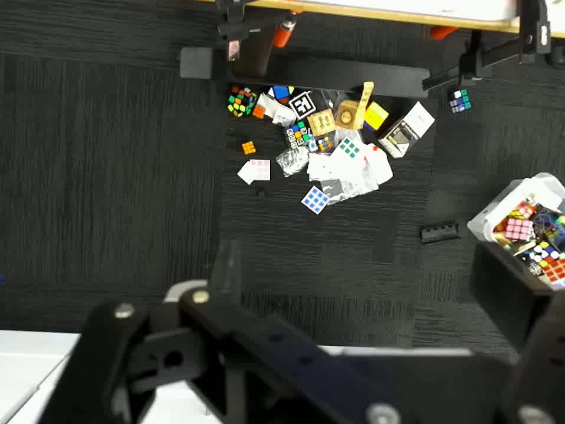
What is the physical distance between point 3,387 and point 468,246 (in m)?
1.250

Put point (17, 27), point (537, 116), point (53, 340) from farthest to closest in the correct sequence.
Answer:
point (537, 116), point (17, 27), point (53, 340)

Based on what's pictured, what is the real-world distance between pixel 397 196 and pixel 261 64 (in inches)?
23.26

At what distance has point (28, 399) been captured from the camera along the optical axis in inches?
31.96

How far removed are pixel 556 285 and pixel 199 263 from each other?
3.331 ft

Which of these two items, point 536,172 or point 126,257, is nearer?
point 126,257

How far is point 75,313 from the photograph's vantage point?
49.13 inches

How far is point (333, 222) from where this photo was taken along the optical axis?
1.301 metres

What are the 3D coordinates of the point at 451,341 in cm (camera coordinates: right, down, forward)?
(52.7, 40.5, 136.0)

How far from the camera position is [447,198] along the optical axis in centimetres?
132.7

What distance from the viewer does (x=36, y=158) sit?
3.921 ft

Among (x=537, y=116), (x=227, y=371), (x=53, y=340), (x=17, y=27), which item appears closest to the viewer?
(x=227, y=371)

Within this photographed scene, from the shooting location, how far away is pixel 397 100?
1262 mm

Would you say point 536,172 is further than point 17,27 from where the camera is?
Yes

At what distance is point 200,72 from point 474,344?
1.171 metres

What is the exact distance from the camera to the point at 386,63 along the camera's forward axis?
1.253 meters

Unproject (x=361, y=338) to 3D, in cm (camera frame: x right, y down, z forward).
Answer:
(24.2, 39.0, 133.4)

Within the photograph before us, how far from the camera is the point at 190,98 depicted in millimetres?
1218

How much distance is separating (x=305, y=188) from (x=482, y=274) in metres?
1.130

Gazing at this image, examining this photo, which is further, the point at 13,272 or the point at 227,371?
the point at 13,272

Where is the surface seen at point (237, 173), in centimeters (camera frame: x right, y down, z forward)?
(-13.1, -11.2, 125.3)

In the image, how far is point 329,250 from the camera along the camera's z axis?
1306mm

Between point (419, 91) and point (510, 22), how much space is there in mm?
758
